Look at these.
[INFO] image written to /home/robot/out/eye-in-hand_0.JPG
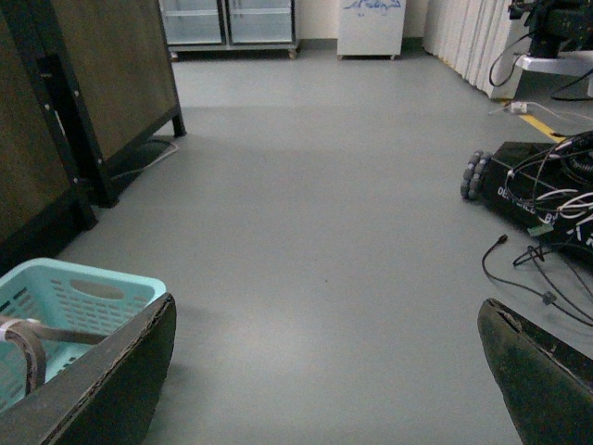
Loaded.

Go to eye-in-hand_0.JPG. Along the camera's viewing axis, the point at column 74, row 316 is 676 mm out.
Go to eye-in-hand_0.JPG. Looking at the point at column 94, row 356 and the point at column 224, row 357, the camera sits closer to the point at column 94, row 356.
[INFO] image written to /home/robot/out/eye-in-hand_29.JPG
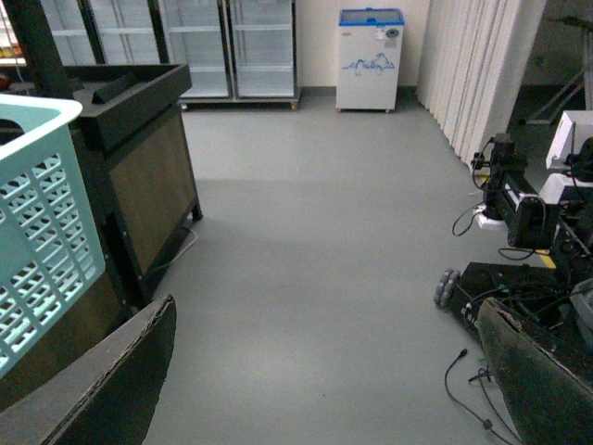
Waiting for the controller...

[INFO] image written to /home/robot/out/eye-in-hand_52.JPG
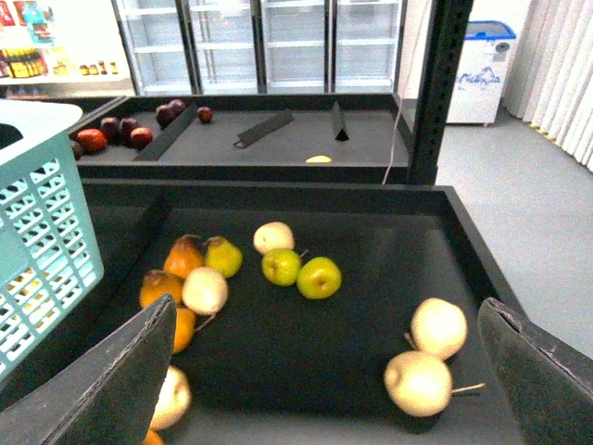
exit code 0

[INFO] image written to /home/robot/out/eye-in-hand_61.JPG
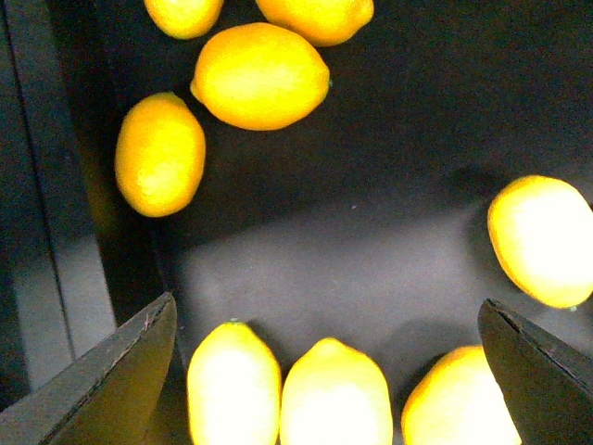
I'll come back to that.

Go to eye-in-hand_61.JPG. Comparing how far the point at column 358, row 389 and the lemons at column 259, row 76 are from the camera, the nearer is the point at column 358, row 389.
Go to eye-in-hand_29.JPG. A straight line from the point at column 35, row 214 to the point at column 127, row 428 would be 291 mm long.
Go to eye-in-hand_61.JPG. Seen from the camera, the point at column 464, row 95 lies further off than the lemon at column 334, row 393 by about 84 mm.
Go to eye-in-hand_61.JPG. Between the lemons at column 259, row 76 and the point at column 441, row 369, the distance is 199 mm.
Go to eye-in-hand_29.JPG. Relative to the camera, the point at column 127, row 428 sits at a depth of 77 mm.
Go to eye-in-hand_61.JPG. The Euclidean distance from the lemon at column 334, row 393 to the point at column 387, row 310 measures 77 mm.
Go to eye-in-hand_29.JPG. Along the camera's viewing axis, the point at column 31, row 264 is 311 mm out.
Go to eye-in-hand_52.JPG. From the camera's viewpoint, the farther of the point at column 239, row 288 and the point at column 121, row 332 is the point at column 239, row 288.
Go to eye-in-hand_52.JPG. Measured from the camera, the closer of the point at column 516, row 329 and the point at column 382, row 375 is the point at column 516, row 329.
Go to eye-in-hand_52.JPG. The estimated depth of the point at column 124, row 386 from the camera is 75 mm.
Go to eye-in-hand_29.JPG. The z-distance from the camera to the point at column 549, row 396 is 76 mm.
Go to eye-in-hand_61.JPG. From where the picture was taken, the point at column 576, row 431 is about 70 mm away.
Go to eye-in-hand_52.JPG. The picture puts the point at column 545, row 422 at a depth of 78 mm.
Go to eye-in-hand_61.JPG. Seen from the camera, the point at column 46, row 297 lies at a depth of 196 mm.
